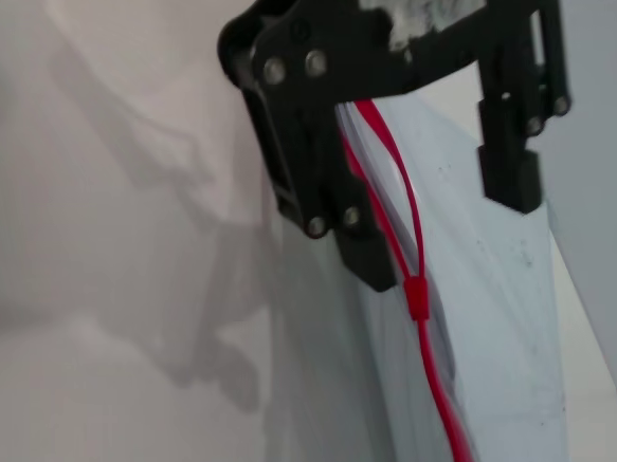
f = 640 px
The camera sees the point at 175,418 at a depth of 20.8 centimetres.
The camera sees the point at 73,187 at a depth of 21.9 centimetres.
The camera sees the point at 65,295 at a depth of 20.3 centimetres.
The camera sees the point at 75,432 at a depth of 18.8 centimetres.
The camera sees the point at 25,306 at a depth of 19.4 centimetres.
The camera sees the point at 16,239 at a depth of 20.0 centimetres.
